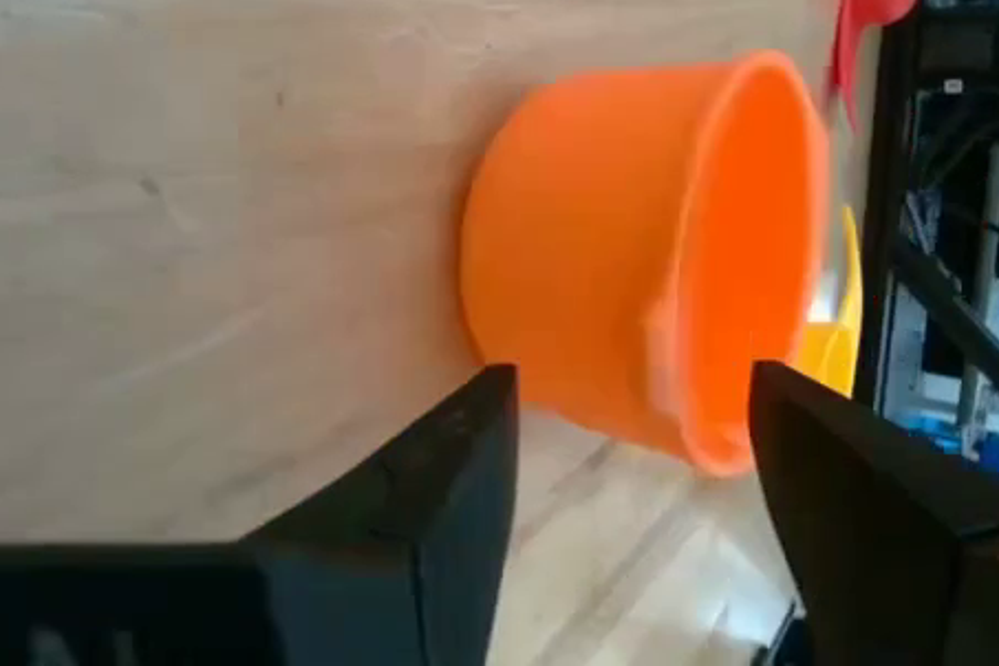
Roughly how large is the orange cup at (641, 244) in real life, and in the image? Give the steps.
Physical size ≈ 7.0 cm
Edge pixels: (576, 421), (707, 65)
Size in the image = sqrt((707 - 576)^2 + (421 - 65)^2) = 379 px
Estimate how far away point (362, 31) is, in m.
0.120
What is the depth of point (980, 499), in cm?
6.4
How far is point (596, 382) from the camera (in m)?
0.127
